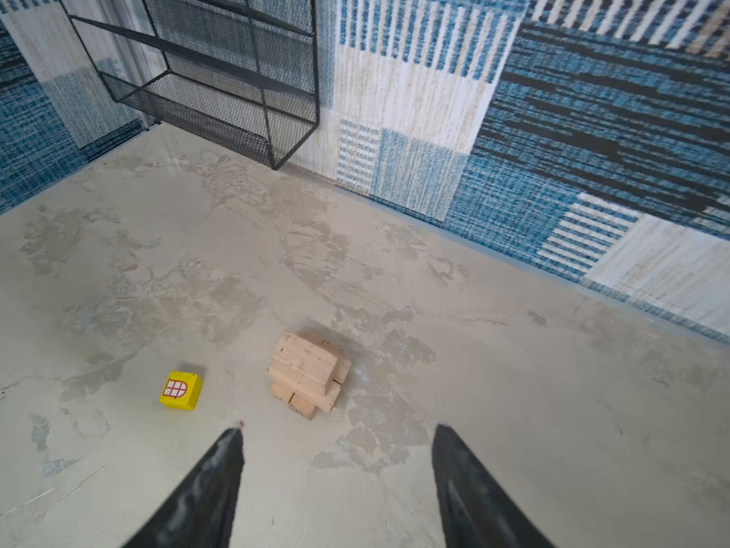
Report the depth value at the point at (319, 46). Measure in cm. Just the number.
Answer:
42.8
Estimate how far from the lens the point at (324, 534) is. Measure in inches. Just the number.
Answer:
10.5
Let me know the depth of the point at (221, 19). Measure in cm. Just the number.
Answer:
45.5
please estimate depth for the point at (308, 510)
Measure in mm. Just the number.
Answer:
274
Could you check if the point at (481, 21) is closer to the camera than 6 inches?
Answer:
No
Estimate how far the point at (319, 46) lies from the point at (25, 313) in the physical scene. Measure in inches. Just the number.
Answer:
19.3
